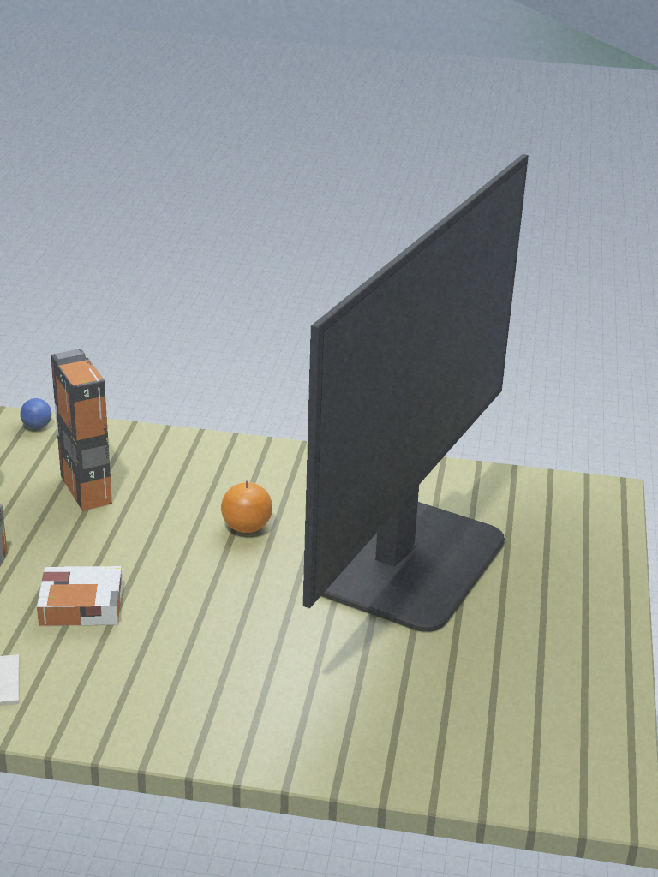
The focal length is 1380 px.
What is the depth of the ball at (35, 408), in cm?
184.0
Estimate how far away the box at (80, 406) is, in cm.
169.2
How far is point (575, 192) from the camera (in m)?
4.566
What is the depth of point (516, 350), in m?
3.602
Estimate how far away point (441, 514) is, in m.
1.699
